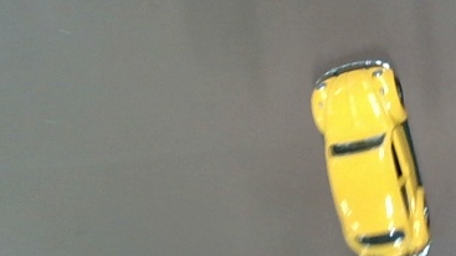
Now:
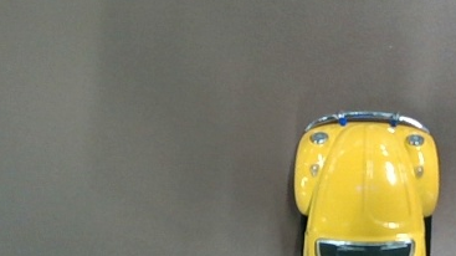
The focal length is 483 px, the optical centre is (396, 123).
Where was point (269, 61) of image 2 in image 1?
out of view
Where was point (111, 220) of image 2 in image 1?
out of view
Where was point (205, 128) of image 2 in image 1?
out of view
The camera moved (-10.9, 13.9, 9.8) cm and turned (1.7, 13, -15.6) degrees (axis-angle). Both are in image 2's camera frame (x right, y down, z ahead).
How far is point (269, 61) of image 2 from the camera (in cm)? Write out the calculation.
In image 1: out of view, so can't triangulate
Estimated depth ≈ 16.7 cm
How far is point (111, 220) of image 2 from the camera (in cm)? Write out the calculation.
In image 1: out of view, so can't triangulate
Estimated depth ≈ 16.9 cm
